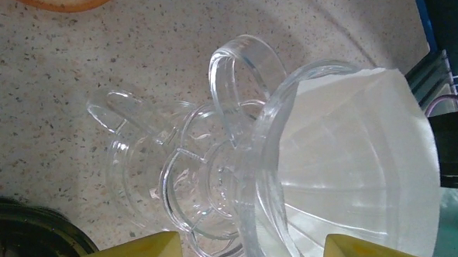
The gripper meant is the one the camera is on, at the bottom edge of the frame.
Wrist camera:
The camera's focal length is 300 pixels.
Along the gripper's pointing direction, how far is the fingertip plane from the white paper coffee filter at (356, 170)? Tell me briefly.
5.8 centimeters from the fingertips.
